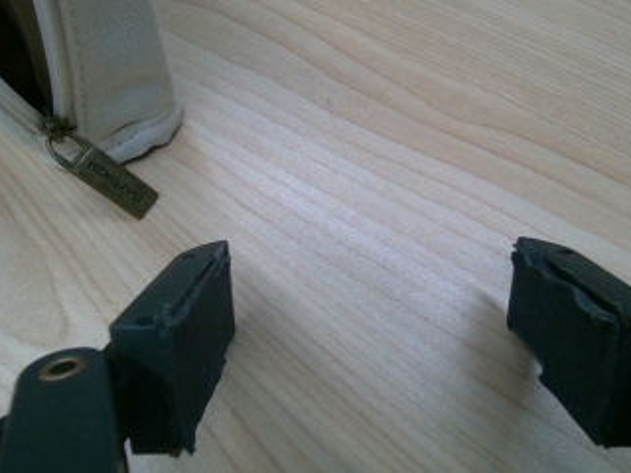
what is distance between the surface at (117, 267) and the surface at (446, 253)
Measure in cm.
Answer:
8.8 centimetres
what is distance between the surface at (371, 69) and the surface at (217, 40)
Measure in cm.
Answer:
6.0 centimetres
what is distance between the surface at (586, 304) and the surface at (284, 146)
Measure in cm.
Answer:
9.6 centimetres
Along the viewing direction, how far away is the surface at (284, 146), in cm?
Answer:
13.6 centimetres
